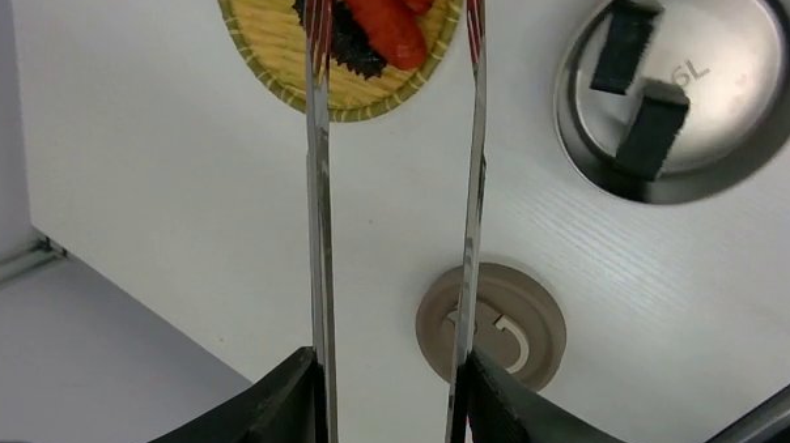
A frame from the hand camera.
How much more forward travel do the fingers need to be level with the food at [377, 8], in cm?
23.4 cm
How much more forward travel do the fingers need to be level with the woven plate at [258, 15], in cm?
29.1 cm
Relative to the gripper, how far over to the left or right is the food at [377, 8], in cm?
left by 0.8 cm
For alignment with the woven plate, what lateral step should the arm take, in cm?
left by 9.2 cm
